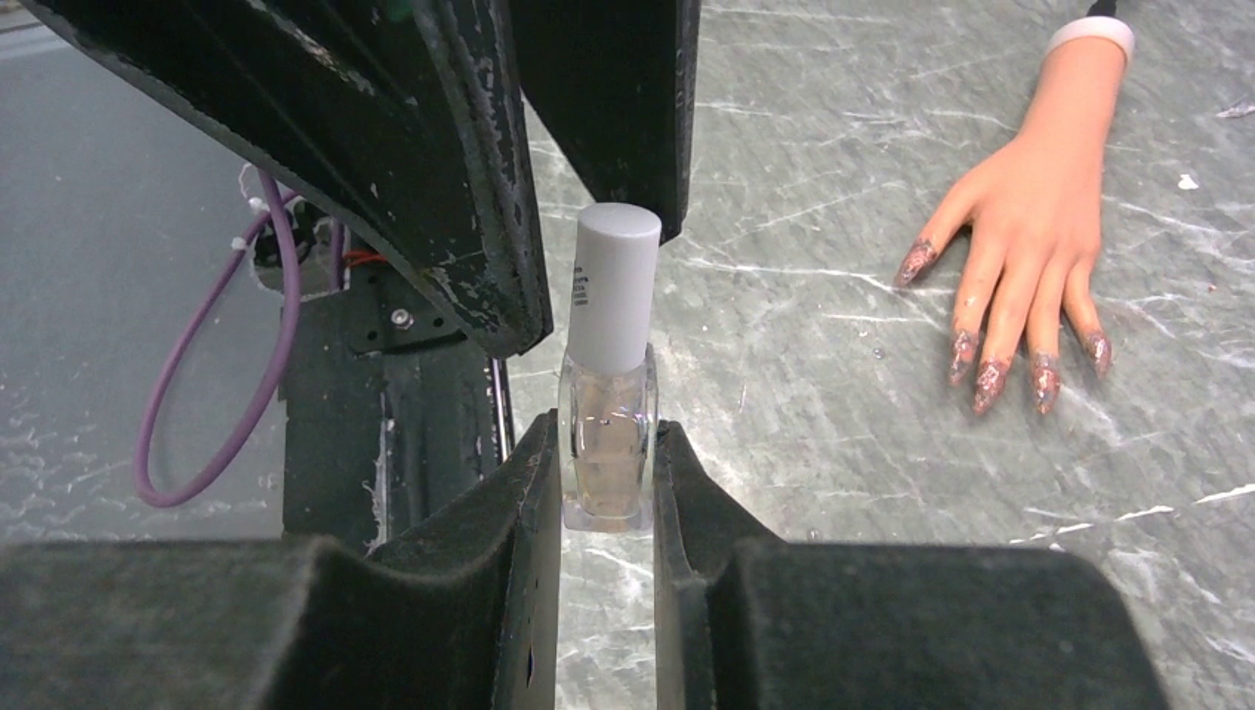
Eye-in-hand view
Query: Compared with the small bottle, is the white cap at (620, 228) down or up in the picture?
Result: up
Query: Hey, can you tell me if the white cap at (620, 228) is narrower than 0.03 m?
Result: Yes.
